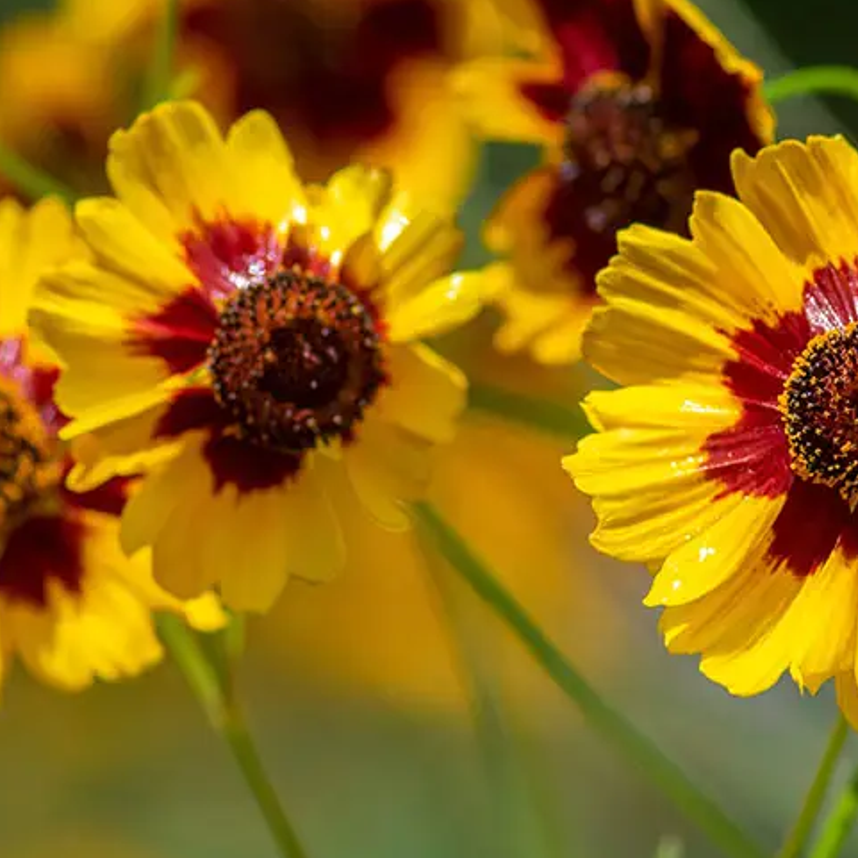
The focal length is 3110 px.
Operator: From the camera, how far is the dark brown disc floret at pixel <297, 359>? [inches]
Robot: ~7 inches
